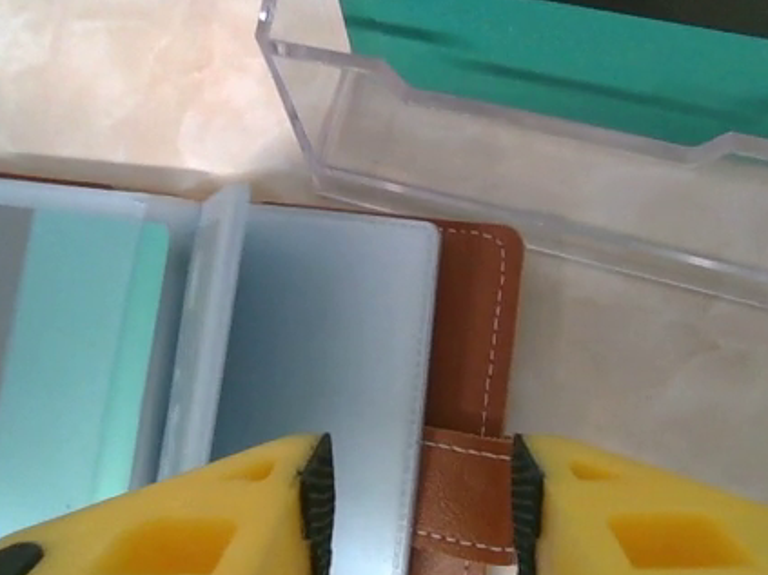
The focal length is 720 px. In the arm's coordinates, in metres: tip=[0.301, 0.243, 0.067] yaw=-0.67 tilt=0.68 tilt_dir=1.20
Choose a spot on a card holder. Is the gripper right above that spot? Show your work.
Card holder: pixel (167, 263)
Spot straight below the gripper: (474, 430)
Error right in the image: about -0.060 m
Error up in the image: about 0.032 m
Image right, in the arm's axes = (cos(yaw), sin(yaw)) = (cos(-0.67), sin(-0.67)) = (0.784, -0.621)
Image up, in the arm's axes = (-sin(yaw), cos(yaw)) = (0.621, 0.784)
Move = error right * image right + error up * image up = -0.060 * (0.784, -0.621) + 0.032 * (0.621, 0.784) = (-0.027, 0.062) m
New position = tip + move = (0.301, 0.243) + (-0.027, 0.062) = (0.274, 0.305) m
Length of the move = sqrt((-0.027)^2 + 0.062^2) = 0.068 m
Lined up (within 0.02 m)? 0.068 >= 0.02, so no
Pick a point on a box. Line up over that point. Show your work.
Box: pixel (732, 214)
Spot straight below the gripper: (474, 430)
Error right in the image: about 0.051 m
Error up in the image: about 0.042 m
Image right, in the arm's axes = (cos(yaw), sin(yaw)) = (cos(-0.67), sin(-0.67)) = (0.784, -0.621)
Image up, in the arm's axes = (-sin(yaw), cos(yaw)) = (0.621, 0.784)
Move = error right * image right + error up * image up = 0.051 * (0.784, -0.621) + 0.042 * (0.621, 0.784) = (0.066, 0.001) m
New position = tip + move = (0.301, 0.243) + (0.066, 0.001) = (0.367, 0.244) m
Length of the move = sqrt(0.066^2 + 0.001^2) = 0.066 m
Lined up before moving (within 0.02 m)? 0.066 >= 0.02, so no
